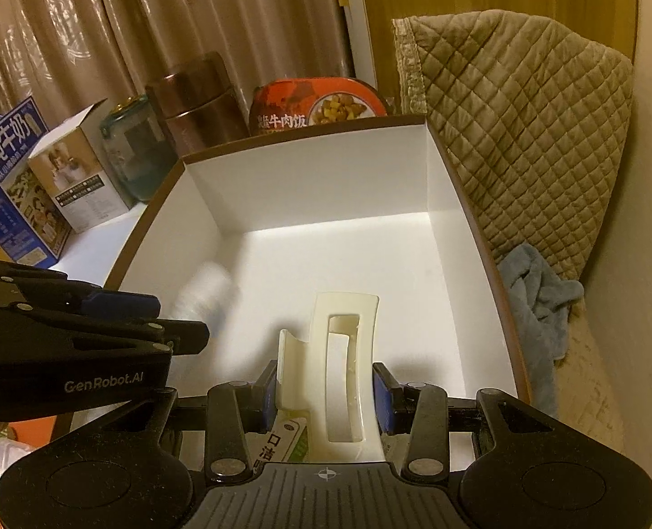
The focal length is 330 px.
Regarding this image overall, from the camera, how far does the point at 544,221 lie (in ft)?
1.706

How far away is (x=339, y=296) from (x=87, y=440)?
11.3 cm

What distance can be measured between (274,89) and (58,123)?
5.184ft

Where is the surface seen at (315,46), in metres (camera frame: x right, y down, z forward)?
(-0.038, -0.867, 1.141)

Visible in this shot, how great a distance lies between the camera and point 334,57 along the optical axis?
1129 millimetres

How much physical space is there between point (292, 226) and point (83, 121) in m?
0.378

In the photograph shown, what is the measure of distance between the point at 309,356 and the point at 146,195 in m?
0.477

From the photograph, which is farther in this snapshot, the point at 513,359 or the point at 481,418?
the point at 513,359

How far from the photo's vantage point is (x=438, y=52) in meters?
0.363

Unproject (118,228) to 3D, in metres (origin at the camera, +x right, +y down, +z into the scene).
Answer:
(-0.336, -0.064, 0.476)

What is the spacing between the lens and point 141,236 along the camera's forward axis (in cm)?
24.8

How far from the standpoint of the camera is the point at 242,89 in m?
1.192

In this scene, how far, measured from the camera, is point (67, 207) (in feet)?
1.514

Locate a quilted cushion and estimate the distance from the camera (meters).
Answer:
(531, 126), 0.417 meters

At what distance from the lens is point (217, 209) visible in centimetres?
36.4

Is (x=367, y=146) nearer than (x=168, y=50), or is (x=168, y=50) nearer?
(x=367, y=146)

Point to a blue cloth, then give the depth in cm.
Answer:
(535, 293), 46.8 cm

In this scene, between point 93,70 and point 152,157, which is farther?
point 93,70

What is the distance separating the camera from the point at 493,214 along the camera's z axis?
0.527 m
